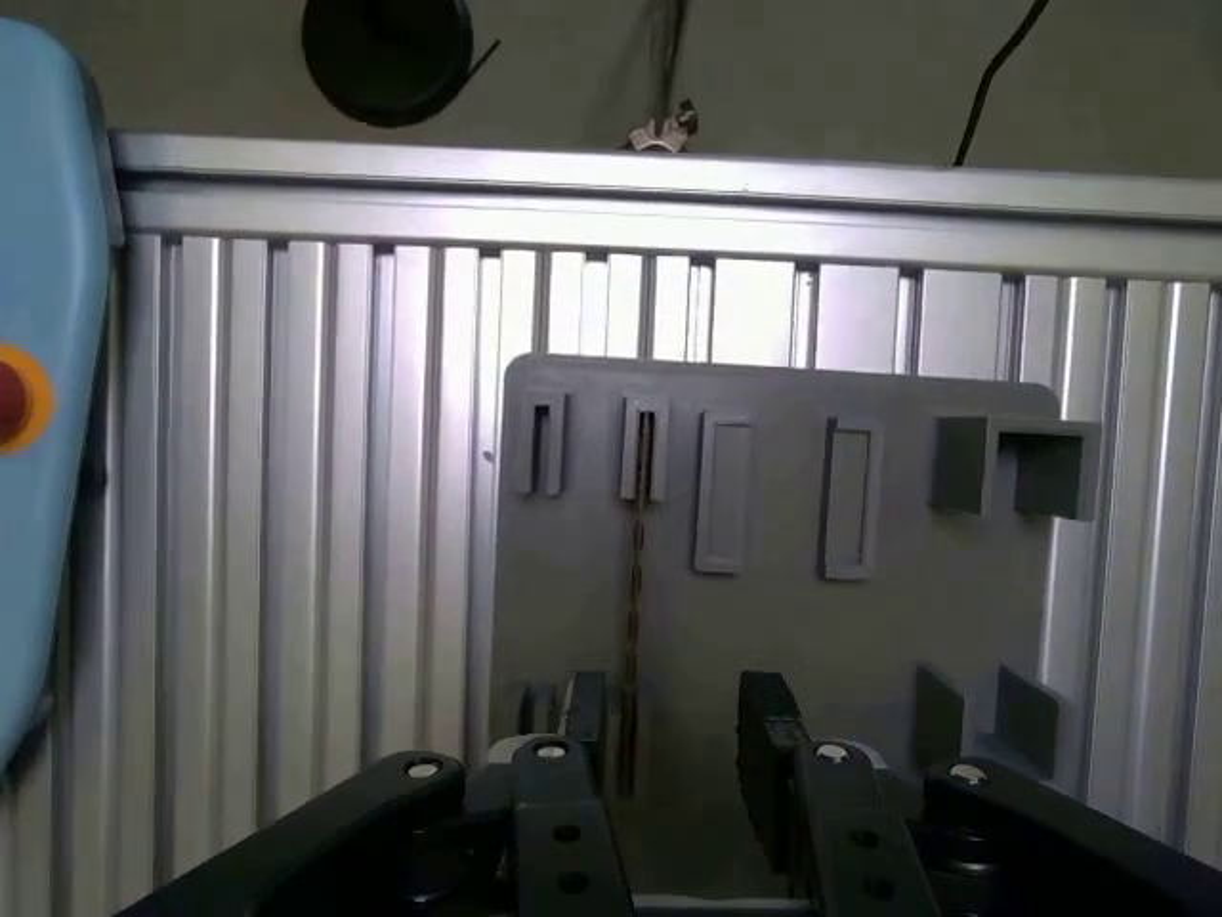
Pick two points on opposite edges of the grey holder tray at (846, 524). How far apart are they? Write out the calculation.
Physical size ≈ 20.6 cm
Edge pixels: (494, 618), (1037, 648)
Size in pixels = √((1037 − 494)² + (648 − 618)²) = 544 px
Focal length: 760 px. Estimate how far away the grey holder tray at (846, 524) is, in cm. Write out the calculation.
Depth = focal length × physical size ÷ size in pixels = 760 × 20.6 ÷ 544 = 28.8 cm
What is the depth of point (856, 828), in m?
0.09
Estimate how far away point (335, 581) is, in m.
0.29
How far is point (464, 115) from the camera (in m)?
1.07
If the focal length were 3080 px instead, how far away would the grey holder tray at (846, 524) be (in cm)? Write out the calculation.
Depth = focal length × physical size ÷ size in pixels = 3080 × 20.6 ÷ 544 = 116.6 cm
